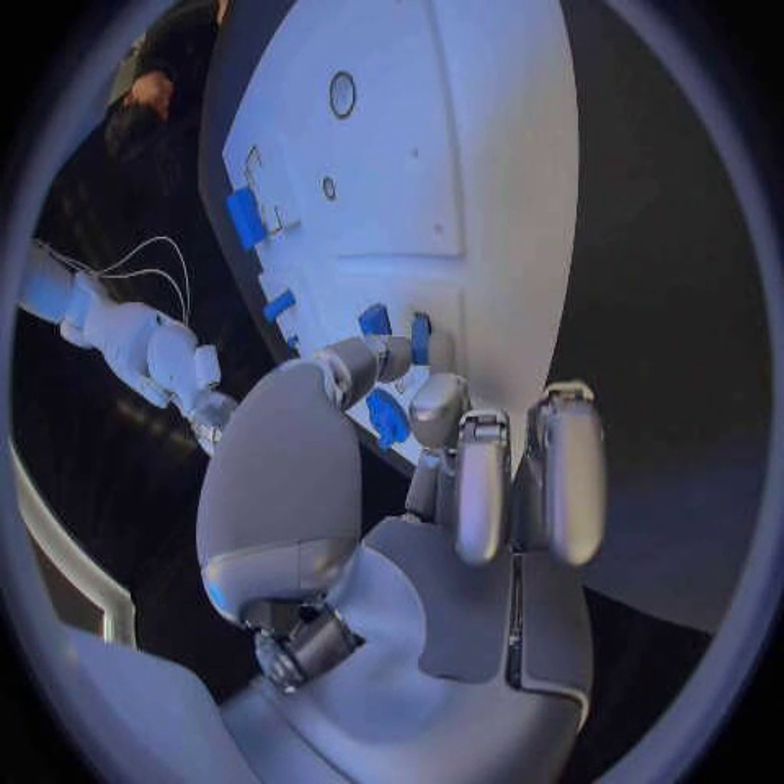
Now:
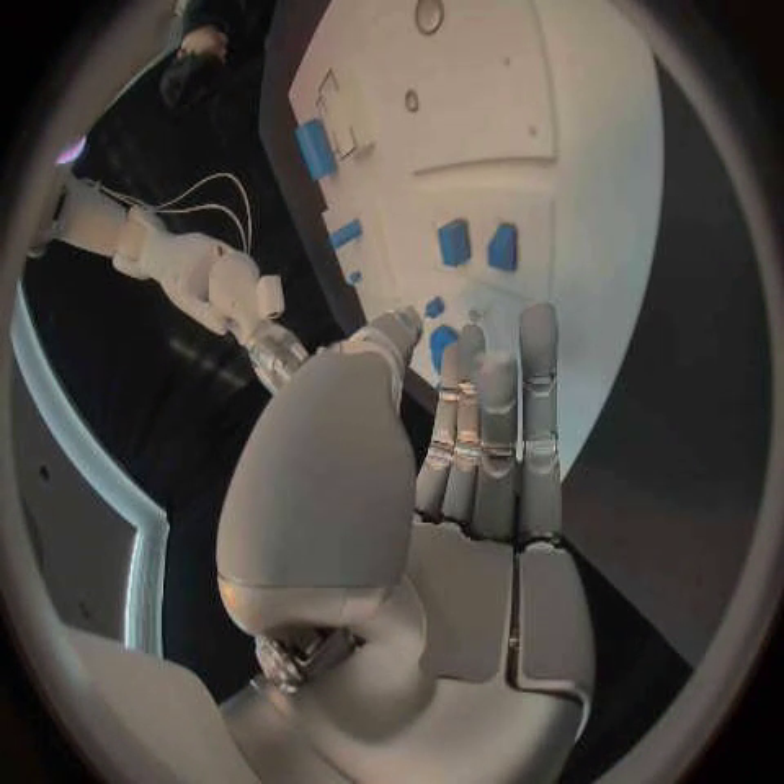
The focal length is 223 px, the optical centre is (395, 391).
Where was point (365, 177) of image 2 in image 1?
[293, 254]
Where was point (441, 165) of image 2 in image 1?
[359, 256]
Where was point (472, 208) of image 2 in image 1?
[390, 294]
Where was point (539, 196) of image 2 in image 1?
[450, 286]
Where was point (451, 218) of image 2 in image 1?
[372, 302]
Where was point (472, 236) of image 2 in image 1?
[392, 321]
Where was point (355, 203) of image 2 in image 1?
[286, 277]
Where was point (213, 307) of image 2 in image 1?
[153, 380]
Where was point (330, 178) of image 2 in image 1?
[264, 246]
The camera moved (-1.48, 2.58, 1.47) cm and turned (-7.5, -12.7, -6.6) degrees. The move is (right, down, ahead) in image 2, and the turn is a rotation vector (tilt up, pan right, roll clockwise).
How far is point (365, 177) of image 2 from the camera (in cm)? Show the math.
Same point in image 1: (293, 254)
Lens distortion: too large to triangulate
Depth ≈ 18.4 cm
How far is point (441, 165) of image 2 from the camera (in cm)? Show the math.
Same point in image 1: (359, 256)
Lens distortion: too large to triangulate
Depth ≈ 11.3 cm
